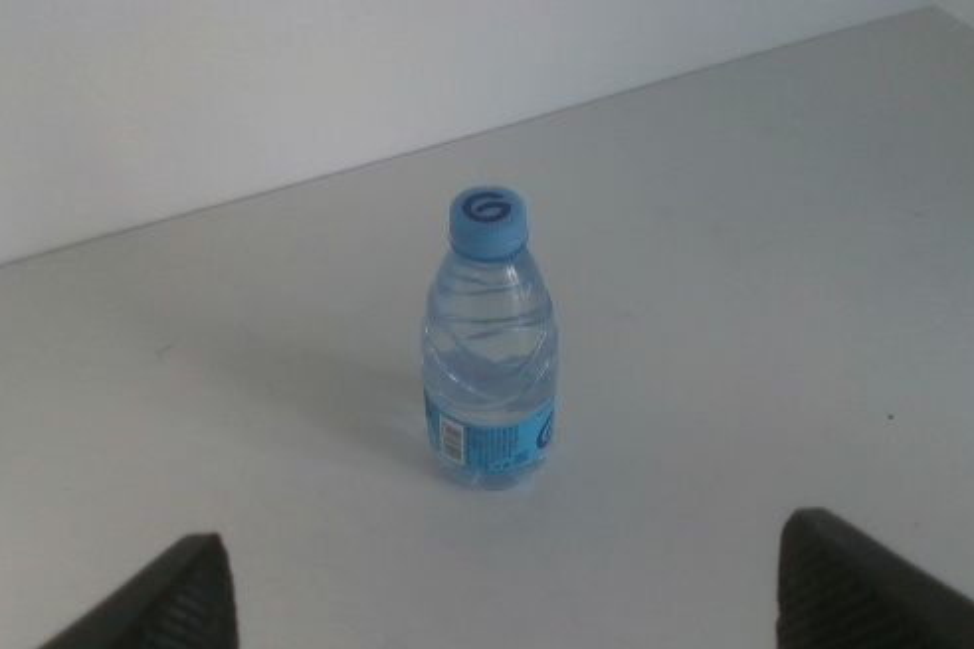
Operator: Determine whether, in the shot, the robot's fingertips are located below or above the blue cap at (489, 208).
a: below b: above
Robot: a: below
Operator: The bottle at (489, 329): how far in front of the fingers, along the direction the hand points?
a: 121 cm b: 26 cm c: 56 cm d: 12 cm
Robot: b: 26 cm
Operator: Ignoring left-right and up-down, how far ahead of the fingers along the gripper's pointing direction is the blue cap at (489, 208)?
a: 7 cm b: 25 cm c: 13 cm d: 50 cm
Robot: b: 25 cm
